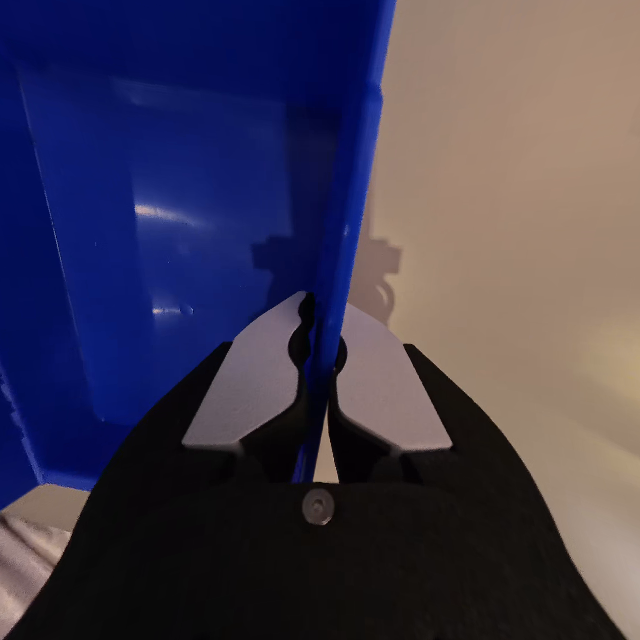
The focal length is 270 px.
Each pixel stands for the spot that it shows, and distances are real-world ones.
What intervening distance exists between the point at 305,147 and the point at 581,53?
0.14 m

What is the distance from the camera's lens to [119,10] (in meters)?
0.10

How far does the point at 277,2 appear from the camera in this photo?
0.09m

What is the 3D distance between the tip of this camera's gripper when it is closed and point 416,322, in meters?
0.08

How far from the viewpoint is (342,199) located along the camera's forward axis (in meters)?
0.09

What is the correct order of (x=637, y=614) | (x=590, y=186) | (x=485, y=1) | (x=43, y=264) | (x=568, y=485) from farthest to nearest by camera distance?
(x=637, y=614) > (x=568, y=485) > (x=43, y=264) > (x=590, y=186) > (x=485, y=1)

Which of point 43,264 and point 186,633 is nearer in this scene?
point 186,633

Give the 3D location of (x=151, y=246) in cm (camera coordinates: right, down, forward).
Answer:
(-11.4, -5.0, 18.2)

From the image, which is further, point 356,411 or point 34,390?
point 34,390

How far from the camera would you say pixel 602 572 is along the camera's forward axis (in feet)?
0.88

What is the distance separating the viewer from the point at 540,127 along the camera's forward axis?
0.14 metres

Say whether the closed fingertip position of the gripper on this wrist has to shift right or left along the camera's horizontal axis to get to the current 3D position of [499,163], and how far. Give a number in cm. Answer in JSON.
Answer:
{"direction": "right", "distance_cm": 10.0}

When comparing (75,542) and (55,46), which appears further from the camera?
(55,46)

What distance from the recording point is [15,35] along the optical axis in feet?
0.43

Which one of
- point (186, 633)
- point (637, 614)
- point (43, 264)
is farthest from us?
point (637, 614)

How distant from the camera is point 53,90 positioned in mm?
152

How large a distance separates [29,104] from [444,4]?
0.752ft

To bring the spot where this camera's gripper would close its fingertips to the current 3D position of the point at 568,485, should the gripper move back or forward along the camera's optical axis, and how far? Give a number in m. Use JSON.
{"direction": "forward", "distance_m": 0.088}

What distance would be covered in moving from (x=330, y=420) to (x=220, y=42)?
0.509 feet

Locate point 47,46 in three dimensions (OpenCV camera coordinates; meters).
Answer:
(-0.135, -0.136, 0.133)

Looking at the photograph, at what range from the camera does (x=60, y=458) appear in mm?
202

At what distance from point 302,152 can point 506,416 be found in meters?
0.24

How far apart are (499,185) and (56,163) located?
26.8 centimetres

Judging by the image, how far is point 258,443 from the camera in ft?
0.21

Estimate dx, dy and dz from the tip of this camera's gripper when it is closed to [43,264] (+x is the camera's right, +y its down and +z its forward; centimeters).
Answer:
(-18.5, -2.7, 3.7)

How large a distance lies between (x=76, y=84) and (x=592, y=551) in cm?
54.4

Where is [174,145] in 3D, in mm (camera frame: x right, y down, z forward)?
(-86, -102, 158)
